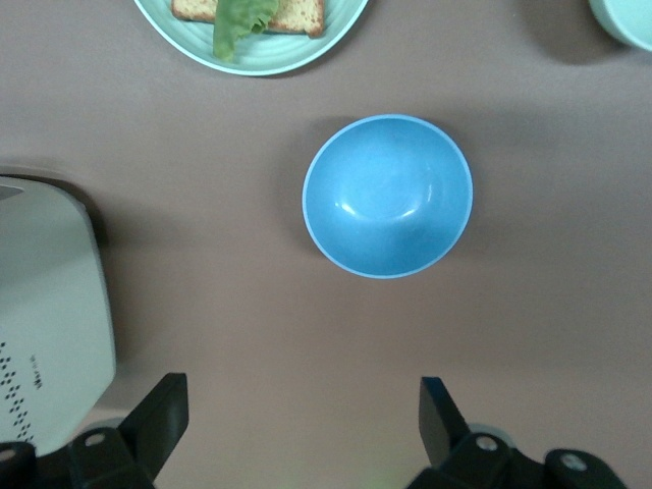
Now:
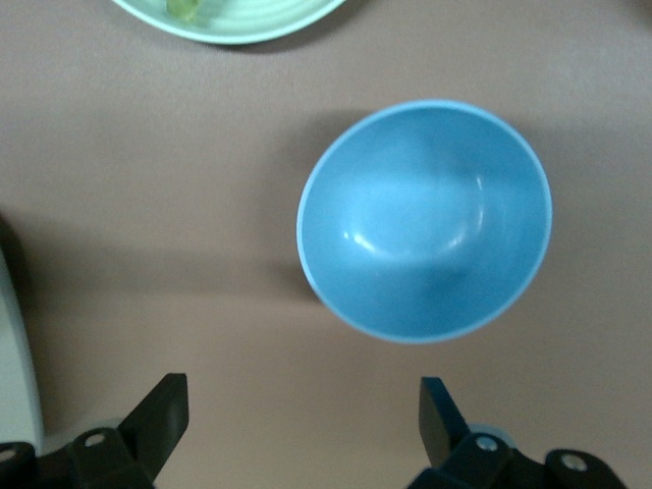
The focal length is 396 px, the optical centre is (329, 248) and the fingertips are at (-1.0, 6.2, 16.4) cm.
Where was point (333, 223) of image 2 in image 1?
[328, 197]
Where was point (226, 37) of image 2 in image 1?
[251, 71]
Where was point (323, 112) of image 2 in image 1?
[320, 118]
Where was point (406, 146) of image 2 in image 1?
[378, 141]
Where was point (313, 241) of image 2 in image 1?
[314, 209]
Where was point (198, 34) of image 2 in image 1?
[231, 69]
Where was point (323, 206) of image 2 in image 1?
[320, 185]
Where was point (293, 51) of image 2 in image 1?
[298, 76]
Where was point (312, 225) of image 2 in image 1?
[313, 198]
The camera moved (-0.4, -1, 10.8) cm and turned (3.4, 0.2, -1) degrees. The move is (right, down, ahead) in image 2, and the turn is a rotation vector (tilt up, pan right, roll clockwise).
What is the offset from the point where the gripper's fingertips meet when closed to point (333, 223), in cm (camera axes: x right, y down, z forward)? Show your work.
Same point in image 1: (328, 197)
Lens distortion: small
Corrected for the turn = (328, 197) rotated by (-3.4, -0.2, 1) degrees = (327, 221)
Parallax in x = 327 - 333 = -6 px, too small to triangulate
Depth ≈ 24.6 cm
Right of the camera = (x - centre x) * depth / focal length = (333 - 329) * 24.6 / 396 = 0.2 cm
Down from the camera = (y - centre y) * depth / focal length = (223 - 248) * 24.6 / 396 = -1.6 cm
Offset = (right, down, depth) - fingertips = (0.2, -1.6, 24.6) - (-1.0, 6.2, 16.4) = (1.2, -7.8, 8.2) cm
Between the fingers? no
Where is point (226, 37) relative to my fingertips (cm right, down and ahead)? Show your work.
Same point in image 1: (251, 71)
Lens distortion: small
Corrected for the turn = (251, 71) rotated by (-3.4, -0.2, 1) degrees = (254, 97)
Parallax in y = 97 - 37 = 60 px
Pixels from centre = 97 - 248 = -151 px
Depth = (focal length * move down - pixels from centre * move ahead) / parallax = (396 * (-1) - (-151) * 10.8) / 60 = (-396 - (-1630.8)) / 60 = 1234.8 / 60 = 20.6 cm
Right of the camera ≈ -5.4 cm
Down from the camera ≈ -11.2 cm
Offset = (right, down, depth) - fingertips = (-5.4, -11.2, 20.6) - (-1.0, 6.2, 16.4) = (-4.4, -17.4, 4.2) cm
Between the fingers? no
